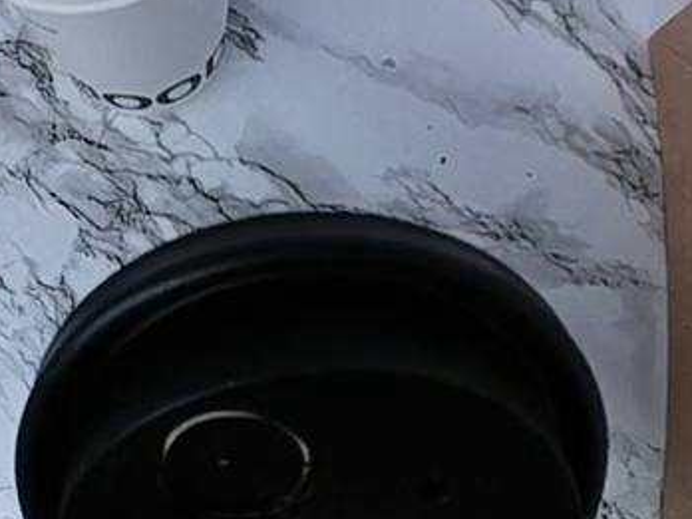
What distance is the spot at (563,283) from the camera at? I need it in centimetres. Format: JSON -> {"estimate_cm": 27.9}
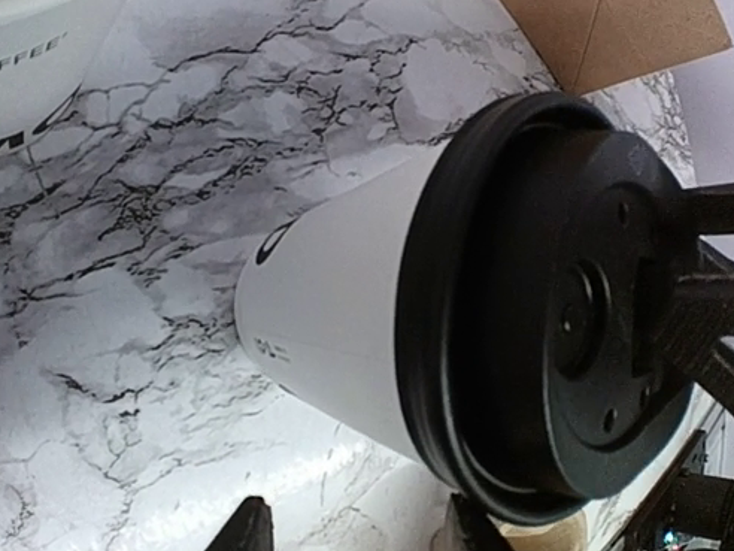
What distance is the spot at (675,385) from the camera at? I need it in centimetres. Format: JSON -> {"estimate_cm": 10.2}
